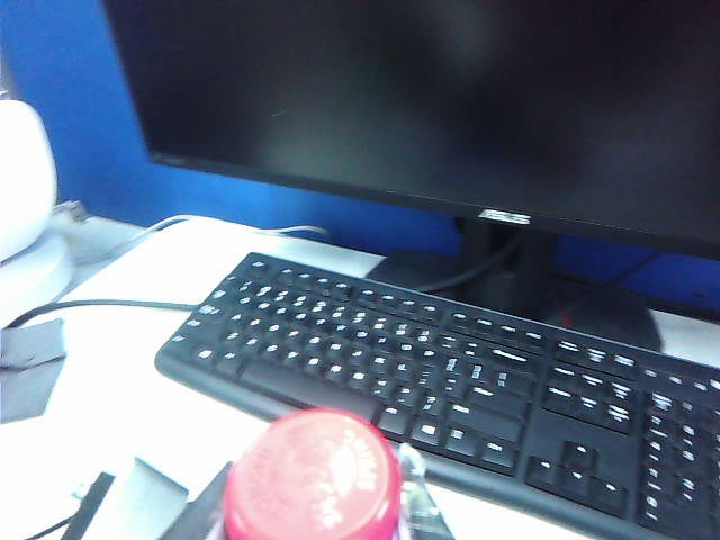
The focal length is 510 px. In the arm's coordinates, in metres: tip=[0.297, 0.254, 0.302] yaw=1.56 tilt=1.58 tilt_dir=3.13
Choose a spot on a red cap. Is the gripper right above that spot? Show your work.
Red cap: pixel (318, 478)
Where the gripper would land: (318, 467)
Error right in the picture ≈ 0.001 m
Error up in the picture ≈ -0.005 m
Picture right, in the arm's axes = (cos(yaw), sin(yaw)) = (cos(1.56), sin(1.56)) = (0.011, 1.000)
Picture up, in the arm's axes = (-sin(yaw), cos(yaw)) = (-1.000, 0.011)
Move = error right × picture right + error up × picture up = 0.001 × (0.011, 1.000) + (-0.005) × (-1.000, 0.011) = (0.005, 0.001) m
New position = tip + move = (0.297, 0.254) + (0.005, 0.001) = (0.302, 0.255) m
Length of the move = √(0.005² + 0.001²) = 0.005 m
Lined up (within 0.02 m)? 0.005 < 0.02, so yes
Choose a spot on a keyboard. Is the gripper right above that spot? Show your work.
Keyboard: pixel (586, 432)
Where the gripper would land: (318, 467)
Error right in the picture ≈ 0.142 m
Error up in the picture ≈ 0.176 m
Picture right, in the arm's axes = (cos(yaw), sin(yaw)) = (cos(1.56), sin(1.56)) = (0.011, 1.000)
Picture up, in the arm's axes = (-sin(yaw), cos(yaw)) = (-1.000, 0.011)
Move = error right × picture right + error up × picture up = 0.142 × (0.011, 1.000) + 0.176 × (-1.000, 0.011) = (-0.174, 0.144) m
New position = tip + move = (0.297, 0.254) + (-0.174, 0.144) = (0.123, 0.398) m
Length of the move = √((-0.174)² + 0.144²) = 0.226 m
Lined up (within 0.02 m)? 0.226 ≥ 0.02, so no
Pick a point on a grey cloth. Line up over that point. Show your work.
Grey cloth: pixel (34, 349)
Where the gripper would land: (318, 467)
Error right in the picture ≈ -0.287 m
Error up in the picture ≈ 0.267 m
Picture right, in the arm's axes = (cos(yaw), sin(yaw)) = (cos(1.56), sin(1.56)) = (0.011, 1.000)
Picture up, in the arm's axes = (-sin(yaw), cos(yaw)) = (-1.000, 0.011)
Move = error right × picture right + error up × picture up = -0.287 × (0.011, 1.000) + 0.267 × (-1.000, 0.011) = (-0.270, -0.284) m
New position = tip + move = (0.297, 0.254) + (-0.270, -0.284) = (0.027, -0.030) m
Length of the move = √((-0.270)² + (-0.284)²) = 0.392 m
Lined up already (within 0.02 m)? 0.392 ≥ 0.02, so no
